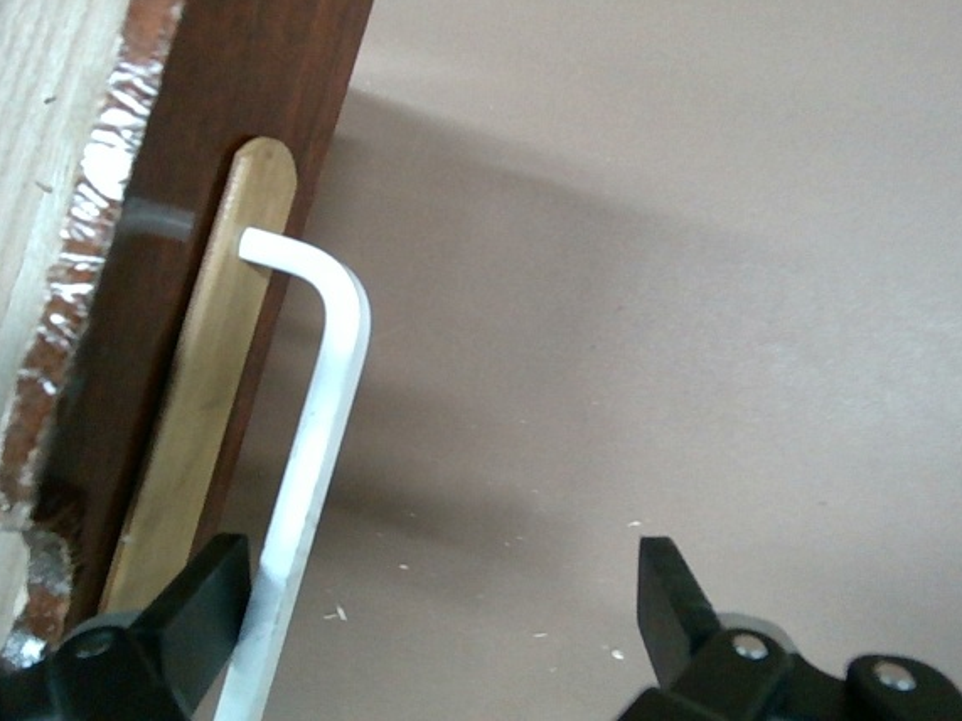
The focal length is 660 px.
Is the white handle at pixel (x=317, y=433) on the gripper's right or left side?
Left.
